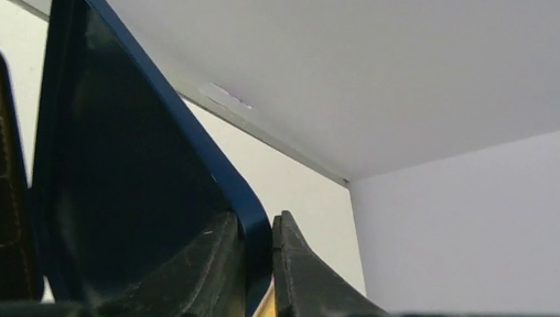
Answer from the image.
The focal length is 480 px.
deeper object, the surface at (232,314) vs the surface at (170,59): The surface at (170,59)
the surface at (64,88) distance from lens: 22.5 centimetres
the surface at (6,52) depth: 38.5 centimetres
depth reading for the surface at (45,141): 24.5 centimetres
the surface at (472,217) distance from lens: 97.8 centimetres
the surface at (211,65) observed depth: 61.9 centimetres
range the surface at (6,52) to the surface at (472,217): 88.1 centimetres
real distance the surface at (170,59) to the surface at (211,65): 5.6 centimetres
